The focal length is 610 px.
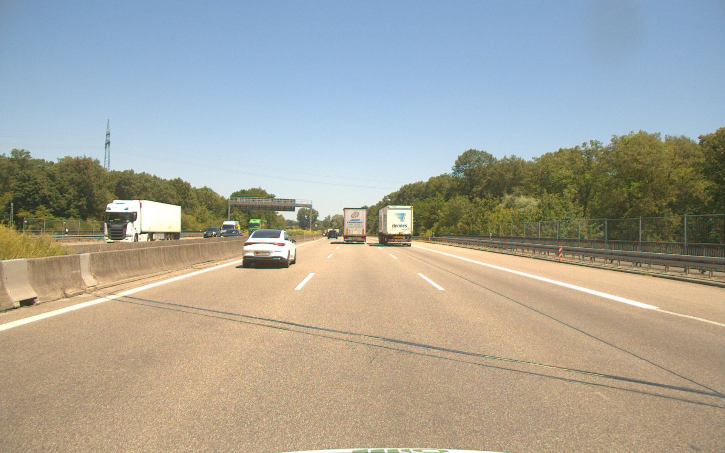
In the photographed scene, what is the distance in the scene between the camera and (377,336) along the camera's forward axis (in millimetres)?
9234

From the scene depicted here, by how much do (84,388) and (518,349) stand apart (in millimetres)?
5331

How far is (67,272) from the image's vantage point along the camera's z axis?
13.9 metres

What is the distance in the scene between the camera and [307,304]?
43.6 feet

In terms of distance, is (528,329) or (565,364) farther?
(528,329)

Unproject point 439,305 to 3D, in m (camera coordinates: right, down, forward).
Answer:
(1.53, 1.70, 13.14)

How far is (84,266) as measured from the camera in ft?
48.2

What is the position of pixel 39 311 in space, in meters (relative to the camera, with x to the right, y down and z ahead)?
(-6.41, 1.65, 11.89)

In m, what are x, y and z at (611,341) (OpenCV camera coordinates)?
(3.53, 1.65, 8.86)

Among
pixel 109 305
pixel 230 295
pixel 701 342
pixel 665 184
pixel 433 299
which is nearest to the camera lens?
pixel 701 342

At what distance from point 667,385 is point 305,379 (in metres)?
3.74

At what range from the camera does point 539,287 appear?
56.9ft

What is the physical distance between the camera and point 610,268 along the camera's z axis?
2528cm

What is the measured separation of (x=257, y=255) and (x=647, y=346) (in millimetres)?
15221

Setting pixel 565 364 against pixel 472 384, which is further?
pixel 565 364

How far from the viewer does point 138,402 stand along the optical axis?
18.3 ft

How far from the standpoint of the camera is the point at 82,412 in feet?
17.5

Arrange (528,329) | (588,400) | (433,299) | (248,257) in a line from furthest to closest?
(248,257), (433,299), (528,329), (588,400)

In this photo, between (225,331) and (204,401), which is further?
(225,331)

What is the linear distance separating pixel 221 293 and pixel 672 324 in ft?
33.9

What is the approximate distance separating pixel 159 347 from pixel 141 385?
7.04 ft

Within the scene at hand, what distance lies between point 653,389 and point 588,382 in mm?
619

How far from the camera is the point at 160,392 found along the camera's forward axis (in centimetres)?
595
